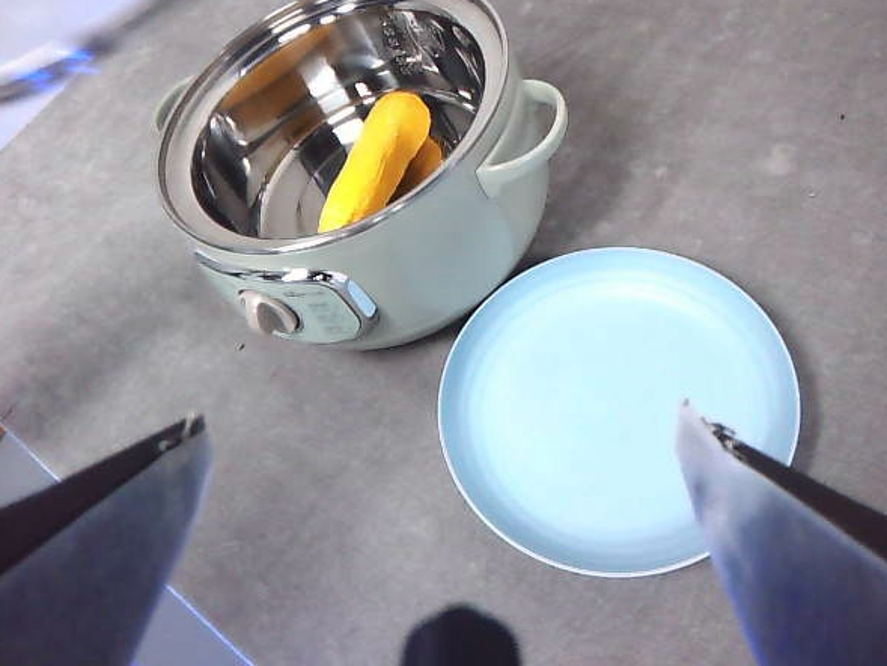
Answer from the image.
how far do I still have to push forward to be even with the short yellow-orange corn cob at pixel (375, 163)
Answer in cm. About 34.9 centimeters.
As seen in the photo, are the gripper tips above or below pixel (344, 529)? Above.
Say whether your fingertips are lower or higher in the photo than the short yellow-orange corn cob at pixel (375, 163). Lower.
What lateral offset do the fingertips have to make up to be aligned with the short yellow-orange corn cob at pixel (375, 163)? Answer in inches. Left: 2.0 inches.
